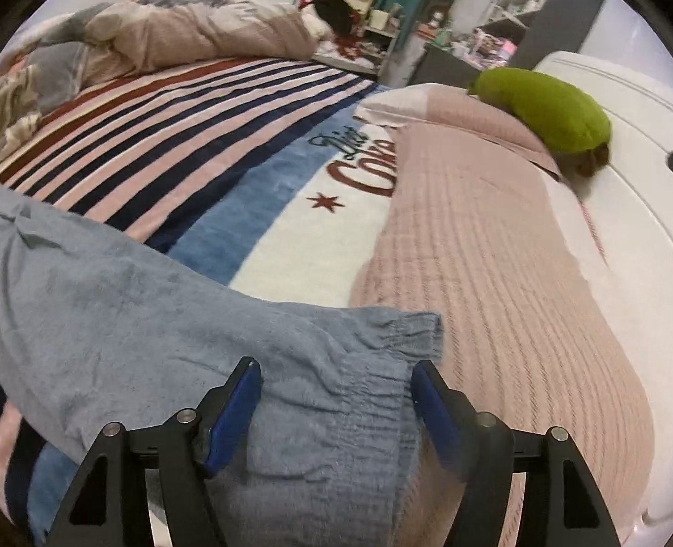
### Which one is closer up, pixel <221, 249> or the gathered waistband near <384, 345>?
Pretty sure it's the gathered waistband near <384, 345>.

